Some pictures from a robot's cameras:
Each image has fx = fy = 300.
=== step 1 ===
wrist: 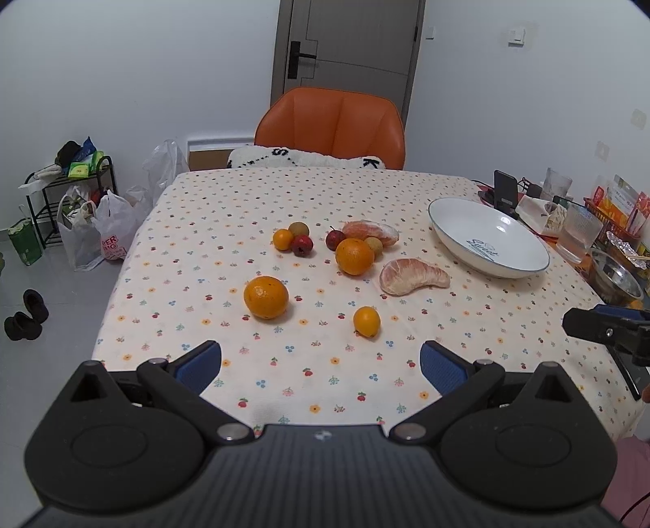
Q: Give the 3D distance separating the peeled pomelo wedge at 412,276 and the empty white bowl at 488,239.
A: It comes to 8.5 in.
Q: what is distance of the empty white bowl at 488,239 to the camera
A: It's about 17.4 in away.
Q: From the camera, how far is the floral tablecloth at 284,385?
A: Somewhere near 8.6 in.
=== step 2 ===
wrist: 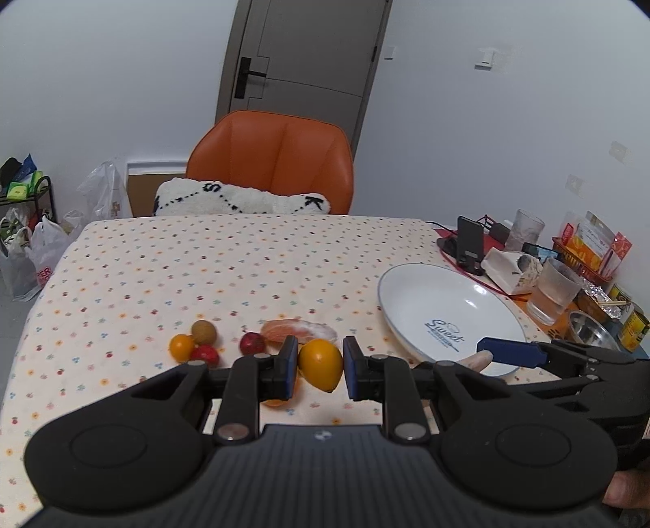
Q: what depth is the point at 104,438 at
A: About 1.8 in.
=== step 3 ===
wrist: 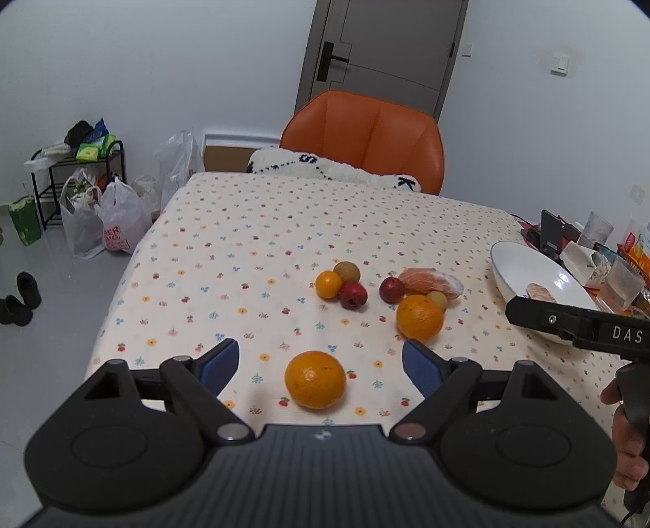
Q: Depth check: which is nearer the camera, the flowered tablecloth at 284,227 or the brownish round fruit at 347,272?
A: The brownish round fruit is nearer the lens.
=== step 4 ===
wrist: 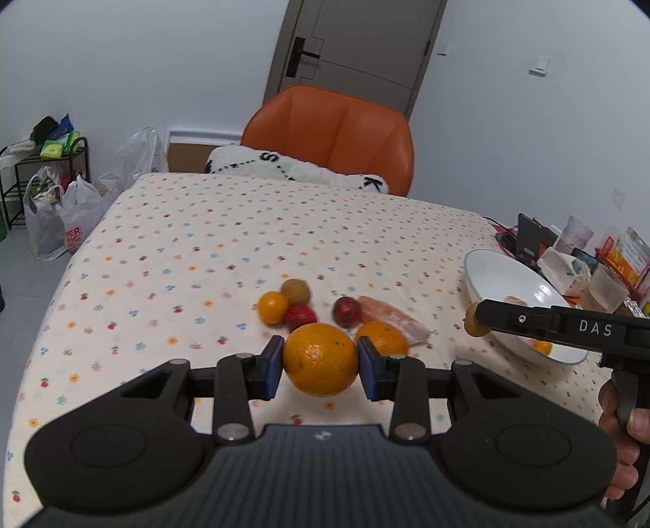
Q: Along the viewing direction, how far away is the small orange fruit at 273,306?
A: Estimated at 8.9 in.
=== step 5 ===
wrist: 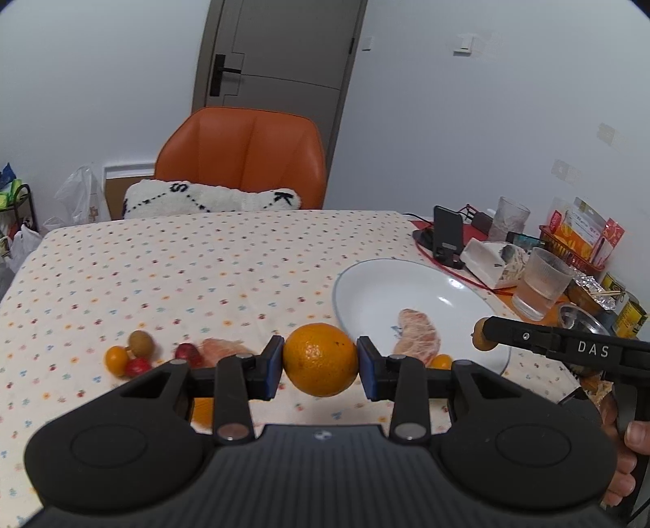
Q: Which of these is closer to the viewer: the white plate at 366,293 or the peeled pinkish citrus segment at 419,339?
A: The peeled pinkish citrus segment, it seems.
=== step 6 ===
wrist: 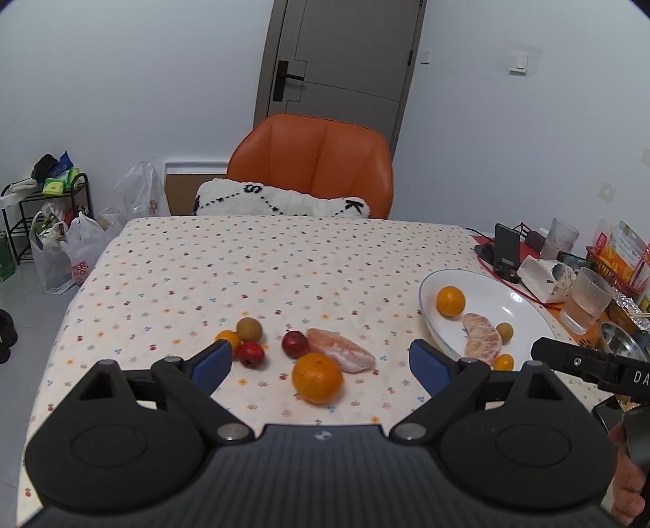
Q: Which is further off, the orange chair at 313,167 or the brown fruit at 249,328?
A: the orange chair
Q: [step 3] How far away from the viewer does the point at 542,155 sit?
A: I'd estimate 36.8 in.
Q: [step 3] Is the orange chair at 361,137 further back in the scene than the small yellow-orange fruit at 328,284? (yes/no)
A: Yes
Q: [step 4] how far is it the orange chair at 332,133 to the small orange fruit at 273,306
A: That's roughly 28.0 in.
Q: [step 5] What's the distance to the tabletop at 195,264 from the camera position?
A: I'd say 14.1 in.
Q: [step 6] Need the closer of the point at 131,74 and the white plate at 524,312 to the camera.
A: The white plate at 524,312, it seems.
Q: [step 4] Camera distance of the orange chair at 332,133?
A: Maybe 31.4 in.
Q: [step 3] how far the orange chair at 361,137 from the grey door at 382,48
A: I'd say 39.5 in.
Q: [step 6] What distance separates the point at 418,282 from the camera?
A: The point at 418,282 sits about 17.0 in away.
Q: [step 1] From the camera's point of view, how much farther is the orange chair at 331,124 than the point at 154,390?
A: Around 32.7 in deeper.
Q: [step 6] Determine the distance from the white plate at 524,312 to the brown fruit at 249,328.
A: Around 14.4 in, point to point.
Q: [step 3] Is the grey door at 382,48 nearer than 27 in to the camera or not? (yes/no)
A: No
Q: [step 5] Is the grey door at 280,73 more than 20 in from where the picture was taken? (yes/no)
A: Yes
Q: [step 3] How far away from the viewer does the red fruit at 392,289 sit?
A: Looks like 11.2 in.
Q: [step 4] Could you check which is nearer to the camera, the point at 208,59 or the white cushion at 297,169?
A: The white cushion at 297,169, by the look of it.
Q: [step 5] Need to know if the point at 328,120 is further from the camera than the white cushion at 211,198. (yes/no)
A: Yes
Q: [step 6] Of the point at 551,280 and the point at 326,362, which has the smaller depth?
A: It looks like the point at 326,362 is nearer.
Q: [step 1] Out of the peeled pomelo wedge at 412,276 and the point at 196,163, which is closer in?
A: The peeled pomelo wedge at 412,276 is closer.
